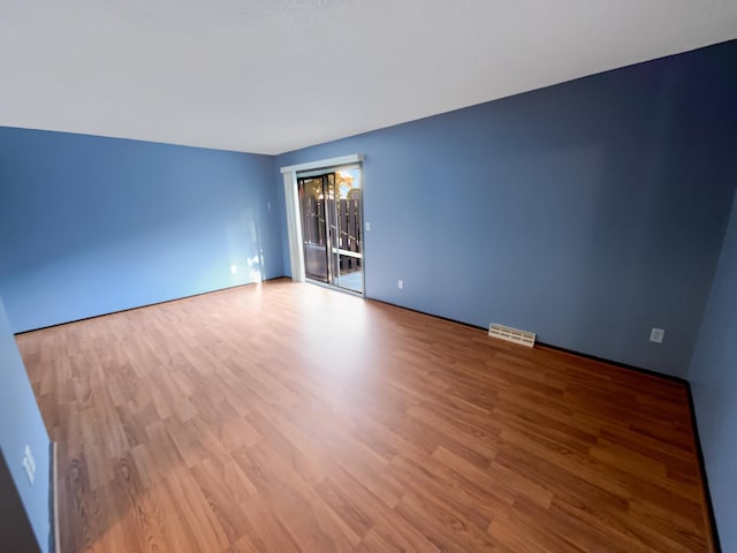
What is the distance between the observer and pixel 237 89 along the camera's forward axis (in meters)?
2.31

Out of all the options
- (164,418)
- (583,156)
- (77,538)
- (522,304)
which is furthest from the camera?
(522,304)

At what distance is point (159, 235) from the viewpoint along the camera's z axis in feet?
13.8

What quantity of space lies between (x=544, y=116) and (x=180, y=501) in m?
3.63

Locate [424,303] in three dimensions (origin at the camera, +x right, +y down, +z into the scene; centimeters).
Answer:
(72, 35, 365)

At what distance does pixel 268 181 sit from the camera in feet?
17.6

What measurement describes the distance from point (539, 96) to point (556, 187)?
795 mm

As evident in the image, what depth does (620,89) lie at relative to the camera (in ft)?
6.94

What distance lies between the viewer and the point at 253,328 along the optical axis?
336 centimetres

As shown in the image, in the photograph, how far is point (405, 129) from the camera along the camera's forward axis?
3.39 metres

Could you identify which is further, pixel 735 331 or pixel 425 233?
pixel 425 233

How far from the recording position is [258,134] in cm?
372

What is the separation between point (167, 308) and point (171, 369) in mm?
2043

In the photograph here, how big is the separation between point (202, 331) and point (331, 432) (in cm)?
233

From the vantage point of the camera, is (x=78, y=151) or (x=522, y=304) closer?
(x=522, y=304)

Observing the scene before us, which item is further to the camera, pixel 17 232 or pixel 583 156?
pixel 17 232

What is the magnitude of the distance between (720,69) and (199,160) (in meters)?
5.58

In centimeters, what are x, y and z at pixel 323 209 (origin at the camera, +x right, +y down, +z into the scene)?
(-81, -120, 507)

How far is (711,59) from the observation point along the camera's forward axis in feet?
5.97

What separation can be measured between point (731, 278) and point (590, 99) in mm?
1567

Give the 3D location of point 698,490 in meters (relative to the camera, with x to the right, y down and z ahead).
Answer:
(1.61, 1.04, 1.39)

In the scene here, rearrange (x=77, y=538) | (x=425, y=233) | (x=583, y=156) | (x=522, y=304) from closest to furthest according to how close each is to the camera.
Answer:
1. (x=77, y=538)
2. (x=583, y=156)
3. (x=522, y=304)
4. (x=425, y=233)

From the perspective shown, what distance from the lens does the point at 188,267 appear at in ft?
15.0
